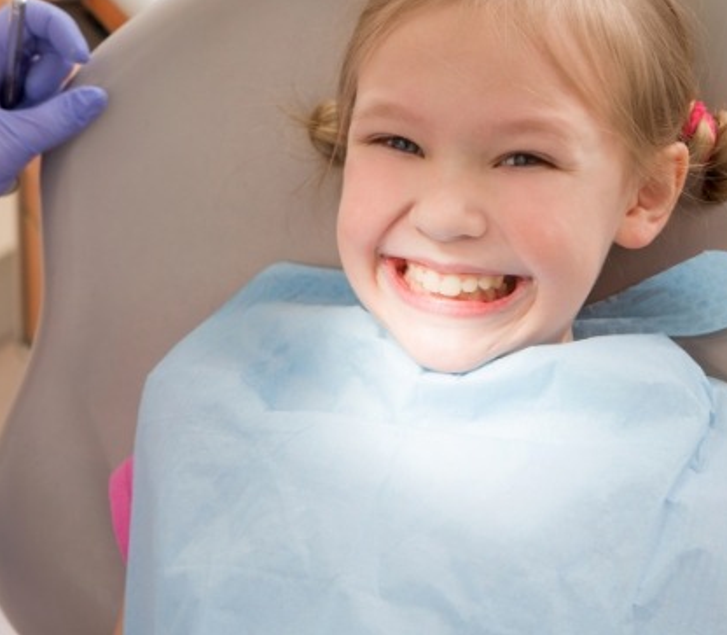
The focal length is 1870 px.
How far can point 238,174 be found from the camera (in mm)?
1199

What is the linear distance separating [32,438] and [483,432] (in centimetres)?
35

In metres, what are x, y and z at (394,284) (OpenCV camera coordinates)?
(0.02, -0.02, 1.07)

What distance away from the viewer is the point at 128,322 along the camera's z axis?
1223 millimetres

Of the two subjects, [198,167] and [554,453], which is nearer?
[554,453]

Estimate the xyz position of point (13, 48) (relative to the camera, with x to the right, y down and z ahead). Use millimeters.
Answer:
(-232, -178, 1237)

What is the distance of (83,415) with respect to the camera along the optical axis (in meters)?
1.24

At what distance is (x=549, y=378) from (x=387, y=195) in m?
0.14

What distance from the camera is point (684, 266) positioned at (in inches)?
42.4

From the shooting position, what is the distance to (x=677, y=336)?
109 cm

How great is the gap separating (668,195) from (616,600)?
0.25 m

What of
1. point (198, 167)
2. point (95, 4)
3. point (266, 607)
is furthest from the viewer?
point (95, 4)

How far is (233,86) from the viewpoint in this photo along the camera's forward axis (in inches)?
47.0

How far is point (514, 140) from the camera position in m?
1.01

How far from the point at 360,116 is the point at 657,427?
241 mm

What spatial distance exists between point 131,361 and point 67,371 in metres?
0.04

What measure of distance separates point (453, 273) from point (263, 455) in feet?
0.49

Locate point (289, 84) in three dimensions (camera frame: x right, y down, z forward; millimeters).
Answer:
(-47, -148, 1190)

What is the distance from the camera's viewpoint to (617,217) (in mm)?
1059

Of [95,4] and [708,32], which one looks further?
[95,4]

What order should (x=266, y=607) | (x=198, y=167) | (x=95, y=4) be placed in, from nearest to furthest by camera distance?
(x=266, y=607) → (x=198, y=167) → (x=95, y=4)

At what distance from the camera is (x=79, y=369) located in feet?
4.03

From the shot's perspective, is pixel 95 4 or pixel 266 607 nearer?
pixel 266 607
